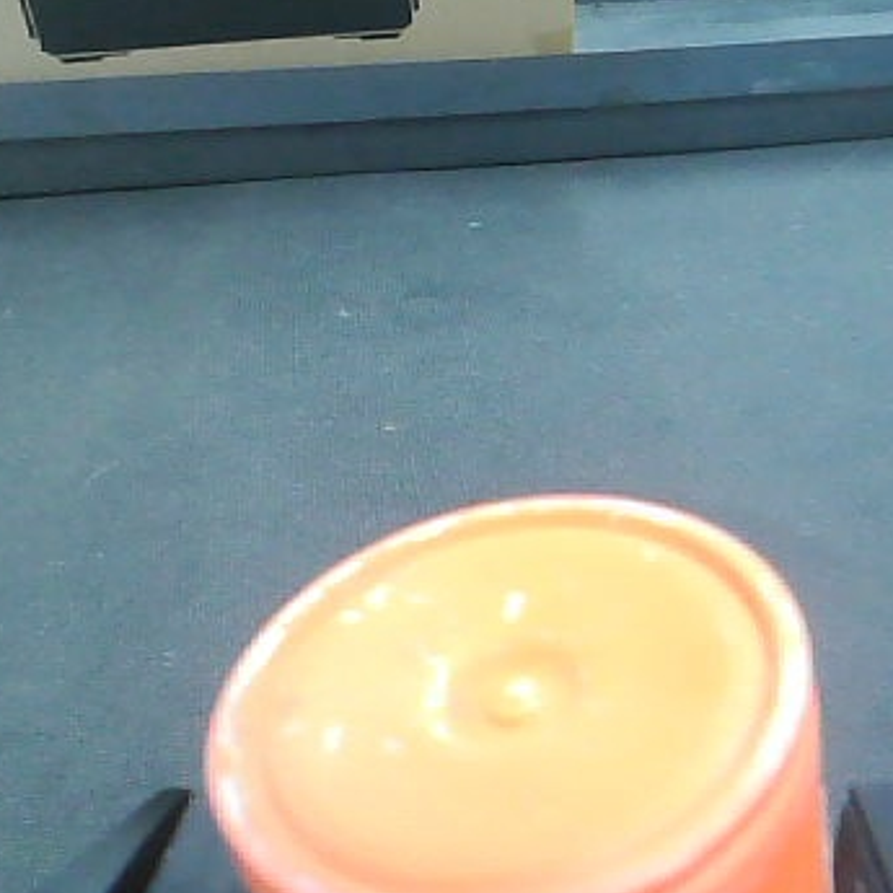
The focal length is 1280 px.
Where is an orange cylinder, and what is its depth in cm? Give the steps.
Location: (516, 718)
Opposite edges: (239, 869), (828, 831)
Span in pixels = sqrt((828 - 239)^2 + (869 - 831)^2) = 590 px
Real span ≈ 4.6 cm
Depth = focal length * real span / span in pixels = 1280 * 4.6 / 590 = 10.0 cm
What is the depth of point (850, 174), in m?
0.90
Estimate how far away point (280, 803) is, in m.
0.10
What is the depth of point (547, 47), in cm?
89.7
